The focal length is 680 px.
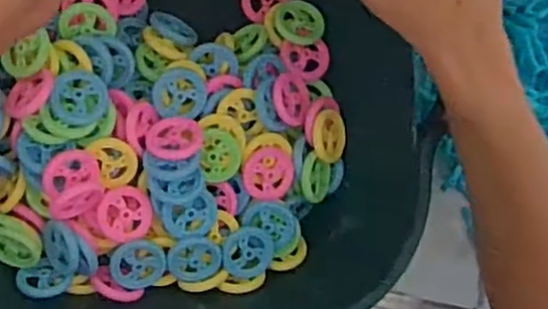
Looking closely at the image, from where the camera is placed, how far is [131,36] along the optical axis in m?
0.387

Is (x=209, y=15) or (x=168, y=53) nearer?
(x=168, y=53)

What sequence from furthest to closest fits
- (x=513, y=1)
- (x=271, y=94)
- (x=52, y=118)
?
(x=513, y=1) → (x=271, y=94) → (x=52, y=118)

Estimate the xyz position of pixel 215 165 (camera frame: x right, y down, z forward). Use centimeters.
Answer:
(-3.2, 0.6, 36.6)

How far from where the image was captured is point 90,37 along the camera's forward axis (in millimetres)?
348

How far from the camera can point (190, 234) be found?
14.10 inches

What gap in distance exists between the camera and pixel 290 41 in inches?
15.69

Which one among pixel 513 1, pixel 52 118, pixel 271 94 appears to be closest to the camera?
pixel 52 118

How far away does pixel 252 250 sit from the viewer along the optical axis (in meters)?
0.373

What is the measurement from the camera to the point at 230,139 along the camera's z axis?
366mm

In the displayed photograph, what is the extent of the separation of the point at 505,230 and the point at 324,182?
0.097 m

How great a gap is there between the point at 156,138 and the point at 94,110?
0.035m

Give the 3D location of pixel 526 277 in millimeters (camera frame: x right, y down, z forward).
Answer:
(134, 67, 381)

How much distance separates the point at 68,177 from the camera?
1.088ft

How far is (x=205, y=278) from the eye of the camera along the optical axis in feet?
1.205

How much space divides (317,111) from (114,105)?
11.2 cm

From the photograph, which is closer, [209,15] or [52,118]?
[52,118]

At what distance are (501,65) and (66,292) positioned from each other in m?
0.235

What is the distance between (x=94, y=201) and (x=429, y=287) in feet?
0.814

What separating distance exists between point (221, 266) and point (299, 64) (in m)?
0.123

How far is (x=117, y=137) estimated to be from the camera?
348mm

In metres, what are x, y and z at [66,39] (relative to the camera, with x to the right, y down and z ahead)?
(-0.108, -0.060, 0.346)
